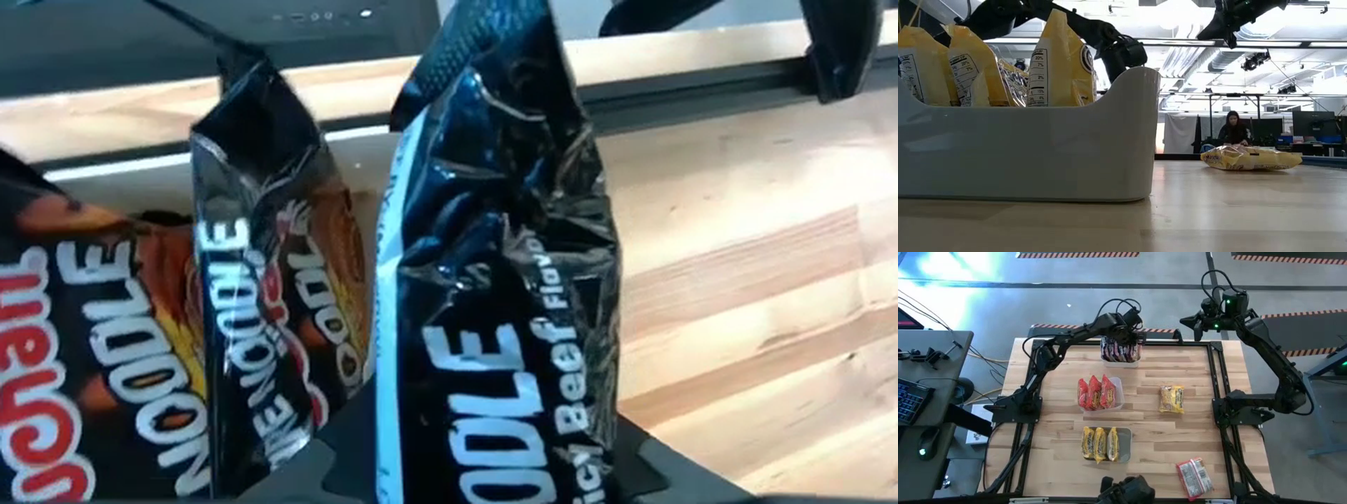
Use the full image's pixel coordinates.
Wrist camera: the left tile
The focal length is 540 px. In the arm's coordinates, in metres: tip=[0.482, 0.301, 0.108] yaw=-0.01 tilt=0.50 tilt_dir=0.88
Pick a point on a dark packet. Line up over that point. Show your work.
Dark packet: at (501, 332)
Where the gripper would land: (356, 360)
Gap right in the image ~ -0.016 m (as if seen from straight overhead; perspective puts the point's pixel right of the landing spot)
Gap up in the image ~ 0.014 m
Image right, in the arm's axes = (cos(yaw), sin(yaw)) = (cos(-0.01), sin(-0.01)) = (1.000, -0.010)
Image up, in the arm's axes = (-sin(yaw), cos(yaw)) = (0.010, 1.000)
Move = gap right * image right + gap up * image up = -0.016 * (1.000, -0.010) + 0.014 * (0.010, 1.000) = (-0.016, 0.014) m
Goal = tip + move = (0.482, 0.301) + (-0.016, 0.014) = (0.466, 0.315) m
Length of the move = sqrt((-0.016)**2 + 0.014**2) = 0.021 m
Lined up to begin with (within 0.02 m)? 0.021 >= 0.02, so no
